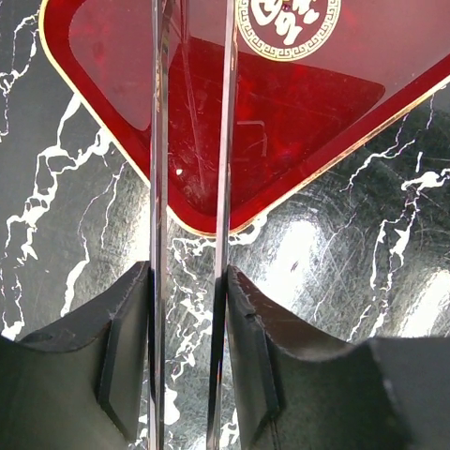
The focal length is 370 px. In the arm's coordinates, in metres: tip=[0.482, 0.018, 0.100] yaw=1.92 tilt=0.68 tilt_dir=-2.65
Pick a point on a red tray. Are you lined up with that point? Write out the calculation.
Red tray: at (349, 65)
Where the gripper would land if it went straight down: (204, 236)
Error right in the image ≈ 0.077 m
Error up in the image ≈ 0.098 m
Image right, in the arm's axes = (cos(yaw), sin(yaw)) = (cos(1.92), sin(1.92)) = (-0.342, 0.940)
Image up, in the arm's axes = (-sin(yaw), cos(yaw)) = (-0.940, -0.342)
Move = error right × image right + error up × image up = 0.077 × (-0.342, 0.940) + 0.098 × (-0.940, -0.342) = (-0.118, 0.039) m
New position = tip + move = (0.482, 0.018) + (-0.118, 0.039) = (0.364, 0.057) m
Distance to move = √((-0.118)² + 0.039²) = 0.124 m
Lined up (within 0.02 m)? 0.124 ≥ 0.02, so no
